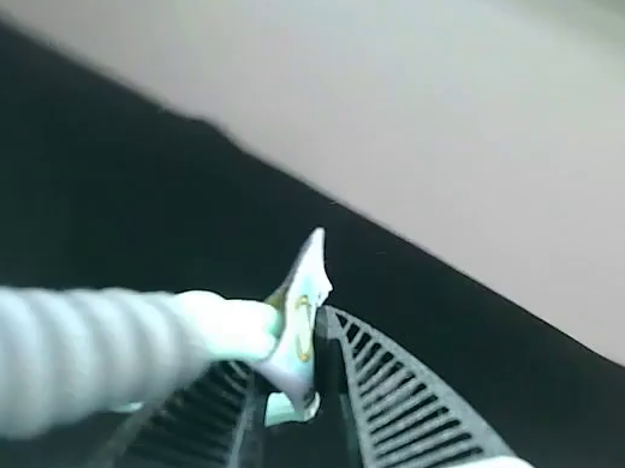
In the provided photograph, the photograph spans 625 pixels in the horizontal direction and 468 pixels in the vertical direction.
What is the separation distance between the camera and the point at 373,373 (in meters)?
0.102

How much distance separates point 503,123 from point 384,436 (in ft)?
1.216

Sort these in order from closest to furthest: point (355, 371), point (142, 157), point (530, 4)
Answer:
point (355, 371) < point (530, 4) < point (142, 157)

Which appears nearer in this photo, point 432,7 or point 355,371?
point 355,371

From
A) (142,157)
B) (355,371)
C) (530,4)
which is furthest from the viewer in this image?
(142,157)

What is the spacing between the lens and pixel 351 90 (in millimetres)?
471

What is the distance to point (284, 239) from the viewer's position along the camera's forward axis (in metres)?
0.467

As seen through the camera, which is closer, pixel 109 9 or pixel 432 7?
pixel 432 7

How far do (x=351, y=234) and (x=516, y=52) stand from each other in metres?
0.203

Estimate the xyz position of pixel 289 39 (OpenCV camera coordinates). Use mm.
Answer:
(-21, -173, 483)

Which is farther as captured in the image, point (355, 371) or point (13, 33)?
point (13, 33)

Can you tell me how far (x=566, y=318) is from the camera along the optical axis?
0.450m

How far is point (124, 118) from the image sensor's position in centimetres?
54.6

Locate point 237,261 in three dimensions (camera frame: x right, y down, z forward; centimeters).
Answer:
(-5.9, 2.1, 43.1)

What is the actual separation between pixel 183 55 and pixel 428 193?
284 mm

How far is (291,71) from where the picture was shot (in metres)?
0.496

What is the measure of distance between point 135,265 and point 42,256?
60 millimetres

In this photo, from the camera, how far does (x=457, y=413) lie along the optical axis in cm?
9.2

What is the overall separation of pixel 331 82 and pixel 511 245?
0.209m

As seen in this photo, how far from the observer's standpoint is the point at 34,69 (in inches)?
22.41

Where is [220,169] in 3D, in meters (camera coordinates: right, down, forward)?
(-0.087, -0.061, 0.522)

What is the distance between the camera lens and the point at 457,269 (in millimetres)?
487

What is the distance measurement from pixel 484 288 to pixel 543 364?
82 millimetres
